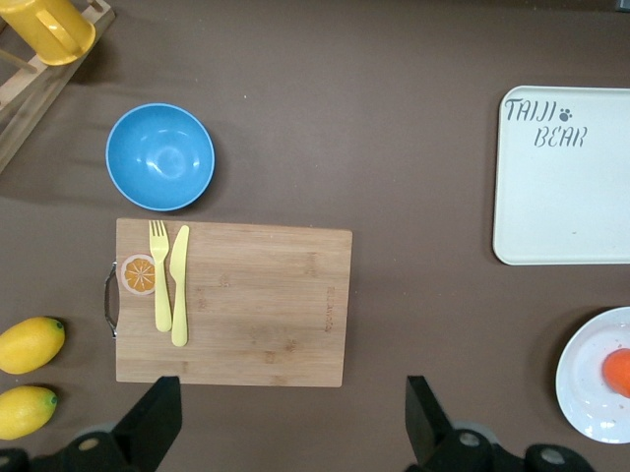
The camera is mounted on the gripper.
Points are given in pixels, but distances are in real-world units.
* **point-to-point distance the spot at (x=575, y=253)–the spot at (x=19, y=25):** 789mm
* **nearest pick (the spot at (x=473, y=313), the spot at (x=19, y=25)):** the spot at (x=19, y=25)
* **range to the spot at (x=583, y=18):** 563mm
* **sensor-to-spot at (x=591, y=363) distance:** 612mm
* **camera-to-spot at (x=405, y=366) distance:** 593mm
